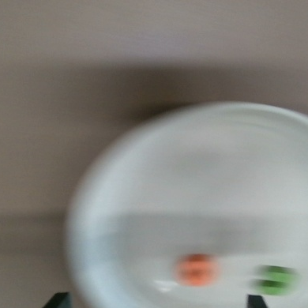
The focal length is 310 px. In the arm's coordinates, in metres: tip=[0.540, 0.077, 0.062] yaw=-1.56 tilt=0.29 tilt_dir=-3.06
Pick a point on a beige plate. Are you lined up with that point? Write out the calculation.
Beige plate: pixel (243, 157)
Spot straight below the gripper: (164, 239)
Offset right in the picture ~ 0.053 m
Offset up in the picture ~ 0.061 m
Picture right, in the arm's axes = (cos(yaw), sin(yaw)) = (cos(-1.56), sin(-1.56)) = (0.011, -1.000)
Picture up, in the arm's axes = (-sin(yaw), cos(yaw)) = (1.000, 0.011)
Move = offset right * picture right + offset up * picture up = 0.053 * (0.011, -1.000) + 0.061 * (1.000, 0.011) = (0.062, -0.052) m
Target = tip + move = (0.540, 0.077) + (0.062, -0.052) = (0.602, 0.025) m
Length of the move = sqrt(0.062**2 + (-0.052)**2) = 0.081 m
Lined up (within 0.02 m)? 0.081 >= 0.02, so no
